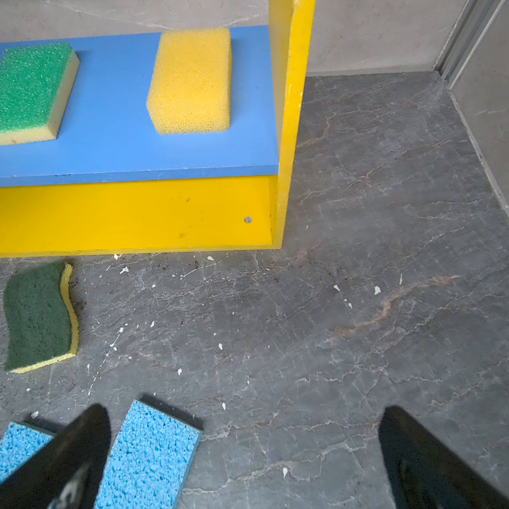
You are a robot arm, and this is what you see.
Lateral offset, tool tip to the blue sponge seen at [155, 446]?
0.091 meters left
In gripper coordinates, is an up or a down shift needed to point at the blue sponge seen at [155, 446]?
down
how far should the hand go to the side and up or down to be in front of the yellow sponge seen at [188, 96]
0.054 meters left, 0.092 meters up
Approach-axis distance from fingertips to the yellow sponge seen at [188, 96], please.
approx. 0.215 meters
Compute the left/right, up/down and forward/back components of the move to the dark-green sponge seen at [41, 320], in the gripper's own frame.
0.235 meters left, 0.116 meters down, 0.191 meters forward
